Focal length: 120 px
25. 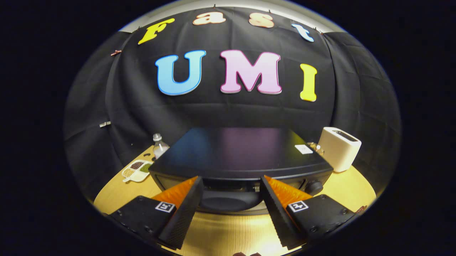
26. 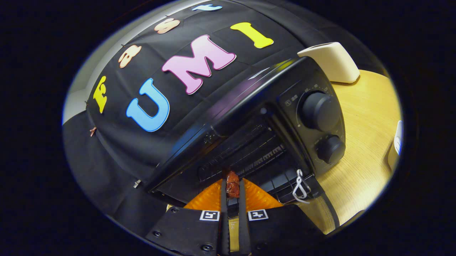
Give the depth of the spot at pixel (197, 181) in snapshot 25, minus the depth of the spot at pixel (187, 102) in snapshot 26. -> -46.2 centimeters
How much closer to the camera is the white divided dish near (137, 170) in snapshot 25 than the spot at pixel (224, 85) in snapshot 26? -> 20.9 centimeters
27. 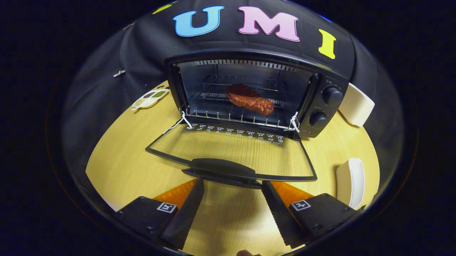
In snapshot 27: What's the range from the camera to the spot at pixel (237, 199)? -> About 16.2 centimeters
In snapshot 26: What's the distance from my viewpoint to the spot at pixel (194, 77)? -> About 54.2 centimeters
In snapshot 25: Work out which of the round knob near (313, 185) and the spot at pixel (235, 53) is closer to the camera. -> The round knob near (313, 185)
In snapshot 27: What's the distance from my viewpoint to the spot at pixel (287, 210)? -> About 6.5 centimeters
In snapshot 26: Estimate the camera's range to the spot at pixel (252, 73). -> About 53.4 centimeters
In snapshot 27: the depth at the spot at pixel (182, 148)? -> About 23.1 centimeters
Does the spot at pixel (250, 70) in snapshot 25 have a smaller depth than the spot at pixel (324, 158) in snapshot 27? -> No
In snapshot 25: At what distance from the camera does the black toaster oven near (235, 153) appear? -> About 20.2 centimeters
